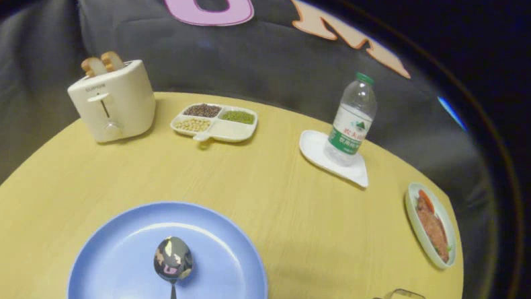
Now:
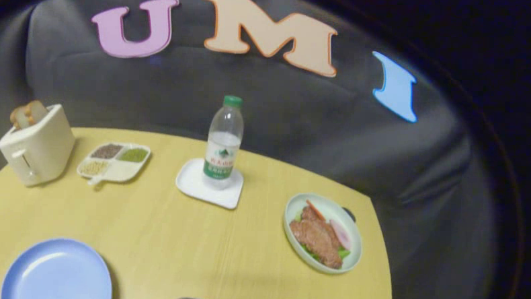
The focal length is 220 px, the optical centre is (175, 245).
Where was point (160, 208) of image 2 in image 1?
[292, 176]
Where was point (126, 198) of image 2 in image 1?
[244, 160]
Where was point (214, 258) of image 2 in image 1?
[361, 242]
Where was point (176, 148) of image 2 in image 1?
[280, 118]
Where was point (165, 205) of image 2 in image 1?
[296, 173]
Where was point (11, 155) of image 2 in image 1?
[87, 101]
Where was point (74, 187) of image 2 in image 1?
[169, 145]
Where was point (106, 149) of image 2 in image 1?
[202, 109]
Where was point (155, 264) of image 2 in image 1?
[303, 244]
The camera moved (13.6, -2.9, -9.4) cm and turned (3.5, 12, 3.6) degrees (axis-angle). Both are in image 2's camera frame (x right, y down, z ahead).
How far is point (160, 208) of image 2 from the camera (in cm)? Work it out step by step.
Same point in image 1: (292, 176)
Lens distortion: too large to triangulate
Estimated depth ≈ 42.1 cm
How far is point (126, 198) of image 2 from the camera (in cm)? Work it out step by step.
Same point in image 1: (244, 160)
Lens distortion: too large to triangulate
Estimated depth ≈ 43.7 cm
